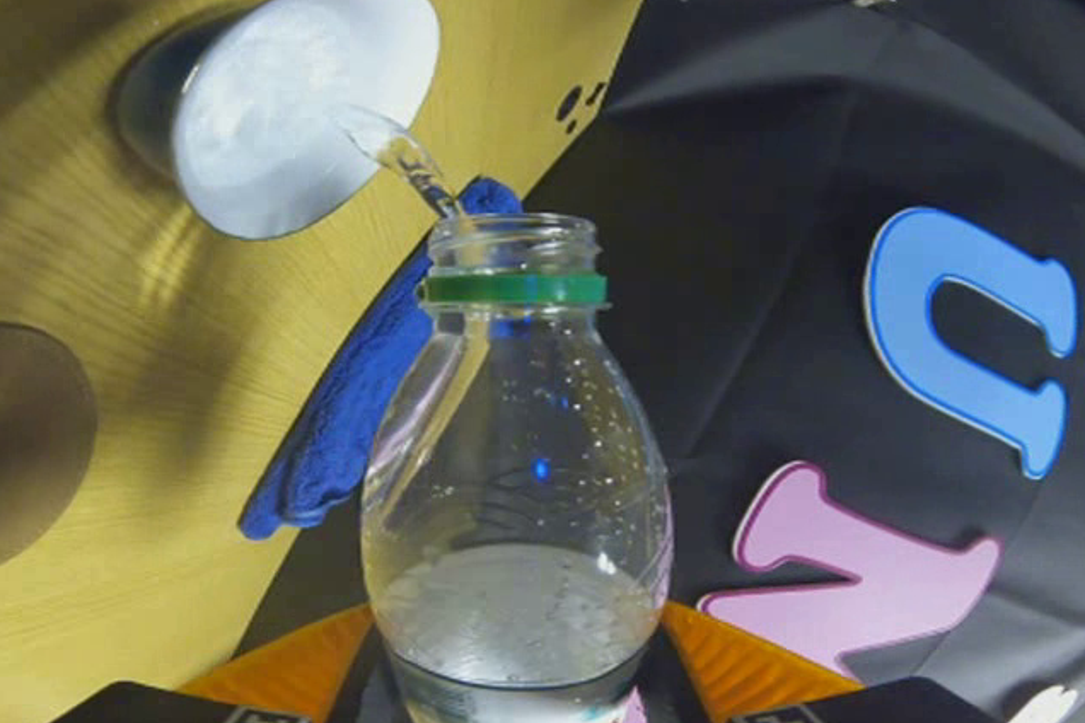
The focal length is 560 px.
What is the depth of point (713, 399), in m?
0.559
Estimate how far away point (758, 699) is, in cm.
8.8
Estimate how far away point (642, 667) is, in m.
0.119
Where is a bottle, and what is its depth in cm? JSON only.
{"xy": [517, 507], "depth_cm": 9.6}
